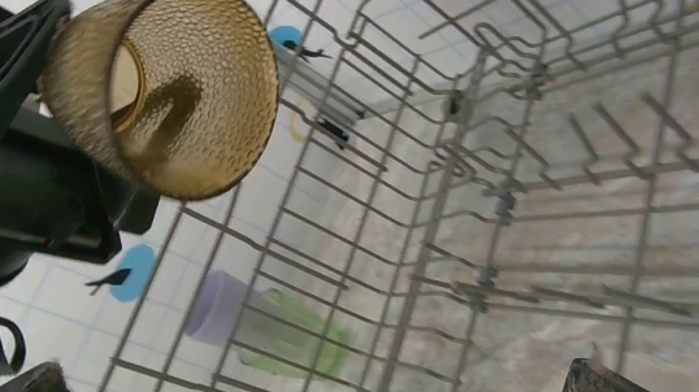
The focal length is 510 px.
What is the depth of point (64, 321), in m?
0.668
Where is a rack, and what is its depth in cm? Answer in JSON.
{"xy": [468, 217], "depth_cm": 47.7}
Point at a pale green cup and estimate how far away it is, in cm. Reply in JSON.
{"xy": [292, 339], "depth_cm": 53.9}
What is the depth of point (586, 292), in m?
0.344
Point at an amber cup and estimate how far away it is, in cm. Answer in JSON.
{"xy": [163, 86], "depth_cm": 21.2}
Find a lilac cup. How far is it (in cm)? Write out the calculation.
Position in the image: (215, 304)
Opposite edges: (202, 340), (230, 275)
Size in the image = √((230 - 202)² + (340 - 275)²) = 71 px
Real size ≈ 7.7 cm
Distance from the camera = focal length × real size / size in the image = 510 × 7.7 / 71 = 55.3 cm
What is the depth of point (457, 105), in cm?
52.7
